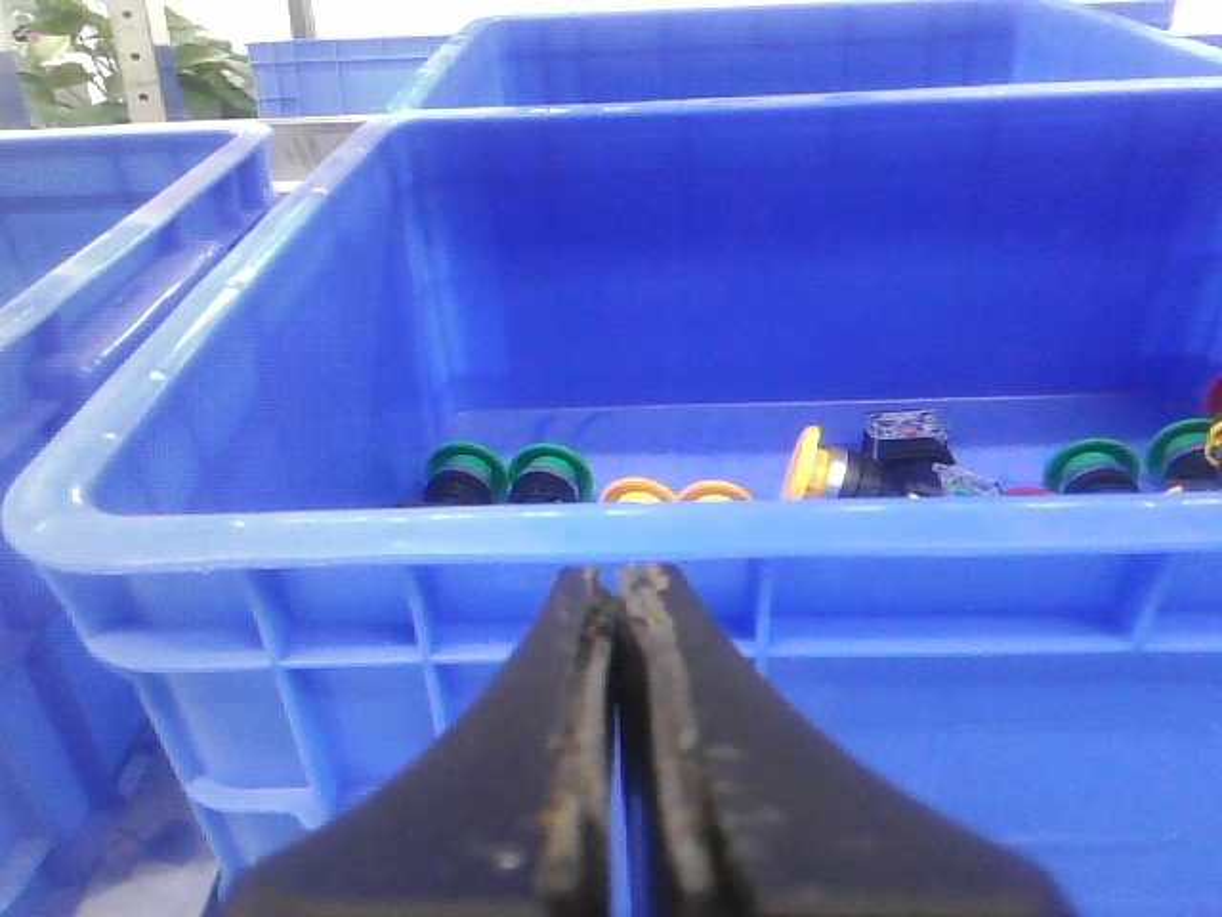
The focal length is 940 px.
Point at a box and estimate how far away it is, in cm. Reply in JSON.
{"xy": [596, 58], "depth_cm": 72.7}
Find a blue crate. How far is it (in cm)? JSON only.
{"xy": [308, 75], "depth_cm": 133.2}
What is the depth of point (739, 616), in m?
0.17
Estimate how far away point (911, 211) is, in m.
0.45
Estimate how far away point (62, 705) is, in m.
0.27
